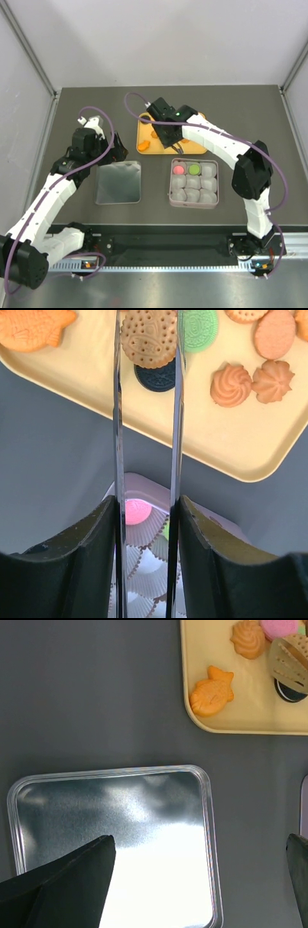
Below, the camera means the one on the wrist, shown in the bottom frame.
(1) In the approach direction, what's the distance between the fingertips and the tin lid at 121,849? Measure in centimetres.
Solution: Still 7.1 cm.
(2) State the lateral offset of the tin lid at 121,849 with respect to the gripper tips. Measure in centimetres.
Solution: 7.7 cm to the left, roughly.
